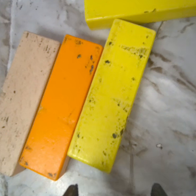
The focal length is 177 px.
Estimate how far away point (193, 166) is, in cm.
11.5
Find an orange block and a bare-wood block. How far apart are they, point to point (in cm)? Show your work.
Orange block: pixel (61, 106), depth ~ 11.9 cm
Bare-wood block: pixel (19, 103), depth ~ 12.2 cm
Gap in the image plane ~ 3.0 cm
Depth gap = 12.2 - 11.9 = 0.3 cm
Distance = sqrt(gap in the image plane**2 + depth gap**2) = sqrt(3.0**2 + 0.3**2) = 3.0 cm
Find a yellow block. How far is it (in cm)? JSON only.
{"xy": [111, 95], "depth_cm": 11.5}
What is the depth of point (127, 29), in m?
0.118
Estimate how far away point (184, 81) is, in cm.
12.3
